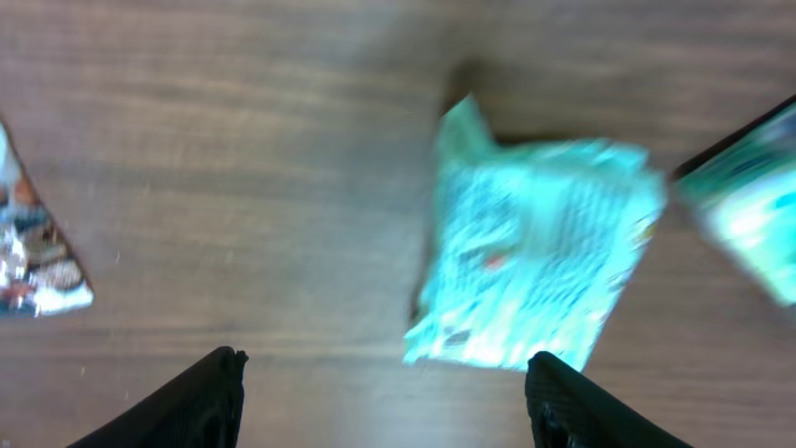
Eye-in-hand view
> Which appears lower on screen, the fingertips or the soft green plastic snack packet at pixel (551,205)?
The fingertips
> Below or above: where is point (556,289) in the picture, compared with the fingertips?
Above
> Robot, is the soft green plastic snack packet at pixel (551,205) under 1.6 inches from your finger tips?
No
